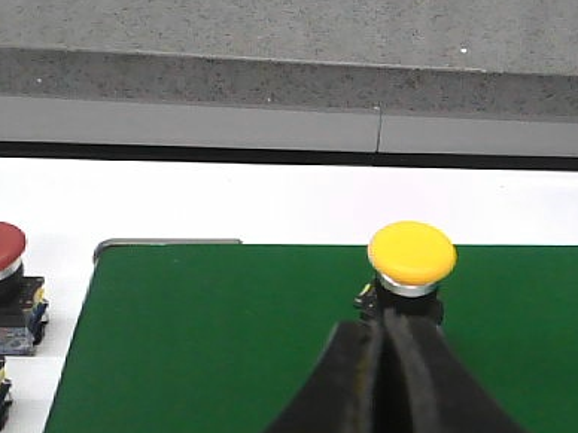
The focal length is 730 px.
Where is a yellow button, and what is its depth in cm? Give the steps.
Position in the image: (411, 253)
Opposite edges: (368, 252), (455, 252)
Apparent span = 455 − 368 = 87 px
Physical span ≈ 3.8 cm
Depth = focal length × physical span / apparent span = 730 × 3.8 / 87 = 31.9 cm
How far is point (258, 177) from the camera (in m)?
0.59
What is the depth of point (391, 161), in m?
0.62
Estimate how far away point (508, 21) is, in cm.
64.2
